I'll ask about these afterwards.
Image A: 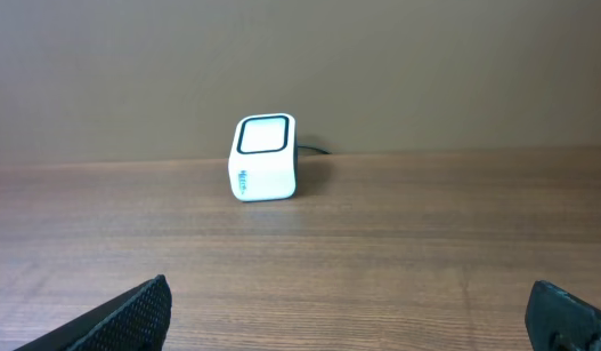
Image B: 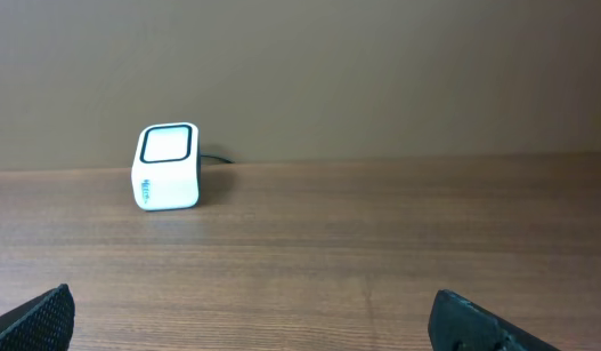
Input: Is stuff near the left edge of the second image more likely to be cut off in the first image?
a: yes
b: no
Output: b
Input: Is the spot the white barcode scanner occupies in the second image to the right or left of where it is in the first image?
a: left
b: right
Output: a
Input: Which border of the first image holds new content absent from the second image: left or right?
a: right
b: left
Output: b
